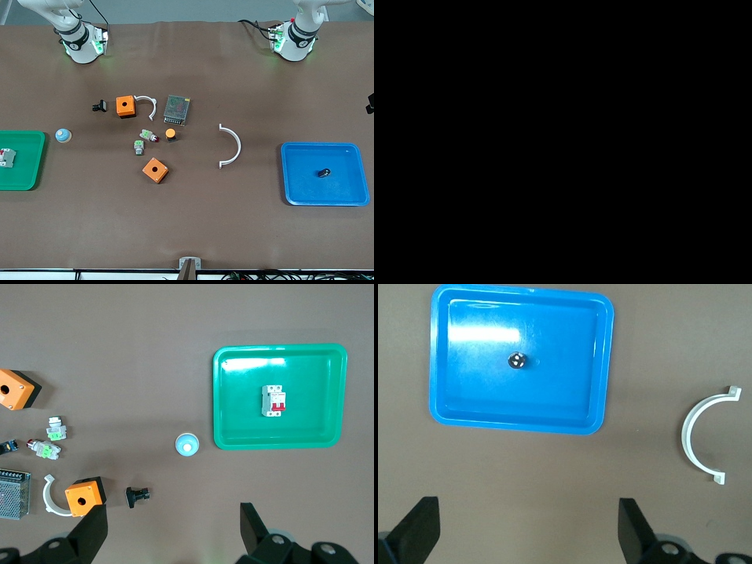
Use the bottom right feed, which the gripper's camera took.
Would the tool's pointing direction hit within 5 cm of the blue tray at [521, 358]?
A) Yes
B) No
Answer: B)
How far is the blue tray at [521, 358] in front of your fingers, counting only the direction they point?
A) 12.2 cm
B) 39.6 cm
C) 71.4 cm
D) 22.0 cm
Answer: B)
